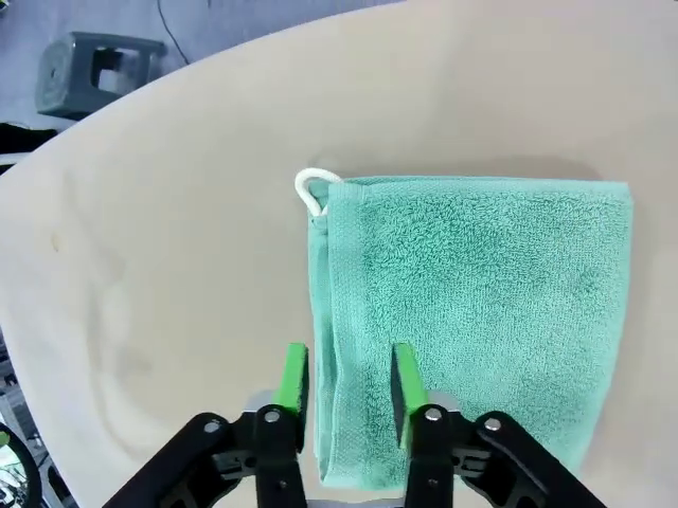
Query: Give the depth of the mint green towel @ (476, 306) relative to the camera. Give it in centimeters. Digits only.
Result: 18.0
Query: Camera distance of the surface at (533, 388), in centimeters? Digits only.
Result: 17.7
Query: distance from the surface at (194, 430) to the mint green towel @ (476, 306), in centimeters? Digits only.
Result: 13.8
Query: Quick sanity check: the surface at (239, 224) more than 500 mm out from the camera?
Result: no
